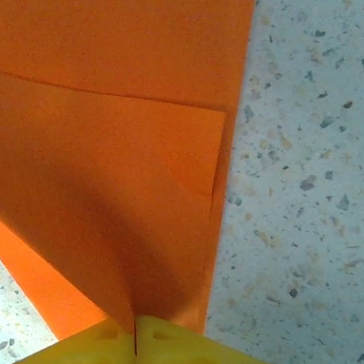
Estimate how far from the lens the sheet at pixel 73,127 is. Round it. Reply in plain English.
Around 10 centimetres.
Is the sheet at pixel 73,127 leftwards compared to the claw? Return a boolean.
true
